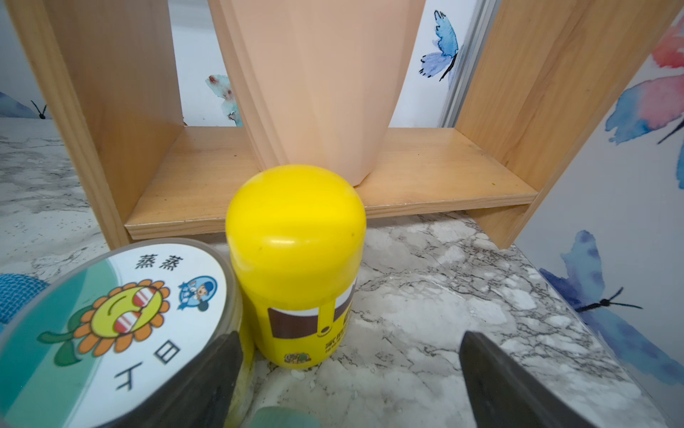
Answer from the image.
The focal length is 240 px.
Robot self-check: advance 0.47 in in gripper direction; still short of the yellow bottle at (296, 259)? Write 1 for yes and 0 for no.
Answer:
1
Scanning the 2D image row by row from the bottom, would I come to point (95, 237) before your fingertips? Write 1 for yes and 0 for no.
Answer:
0.
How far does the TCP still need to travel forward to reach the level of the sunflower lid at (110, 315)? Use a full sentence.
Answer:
Projected onto the approach axis, the distance from the fingertips to the sunflower lid at (110, 315) comes to 8 mm.
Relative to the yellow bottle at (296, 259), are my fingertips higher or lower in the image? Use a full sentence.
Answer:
The fingertips are lower in the image.
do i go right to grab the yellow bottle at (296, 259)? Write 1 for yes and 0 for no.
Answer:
0
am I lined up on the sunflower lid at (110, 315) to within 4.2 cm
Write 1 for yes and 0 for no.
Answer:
0
